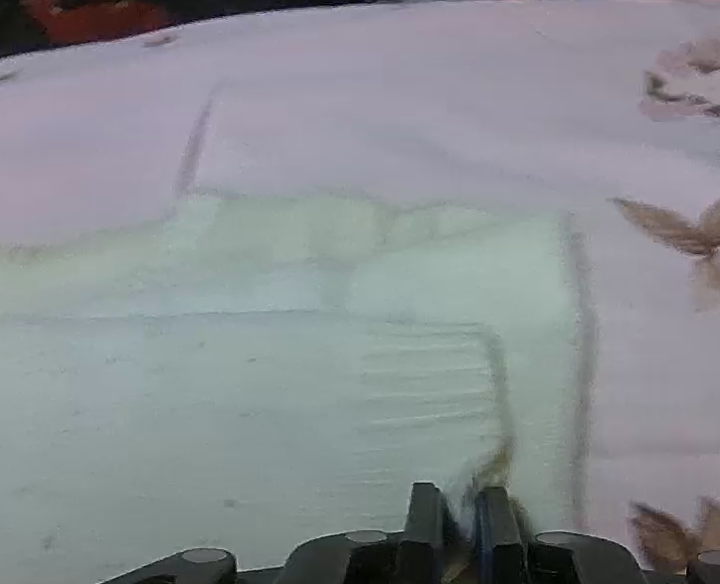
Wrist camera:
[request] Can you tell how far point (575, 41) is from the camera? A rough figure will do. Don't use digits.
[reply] thirty-seven centimetres
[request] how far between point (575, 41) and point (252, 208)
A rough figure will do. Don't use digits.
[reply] twenty-one centimetres
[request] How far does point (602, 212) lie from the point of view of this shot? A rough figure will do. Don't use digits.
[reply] twenty-six centimetres
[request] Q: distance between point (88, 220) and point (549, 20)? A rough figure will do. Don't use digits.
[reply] twenty-seven centimetres
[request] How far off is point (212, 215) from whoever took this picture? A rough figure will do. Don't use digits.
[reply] twenty-seven centimetres
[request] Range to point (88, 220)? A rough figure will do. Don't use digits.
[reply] twenty-eight centimetres
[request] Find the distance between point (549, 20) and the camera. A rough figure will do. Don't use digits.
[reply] thirty-nine centimetres
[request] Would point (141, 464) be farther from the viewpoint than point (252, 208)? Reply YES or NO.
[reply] NO
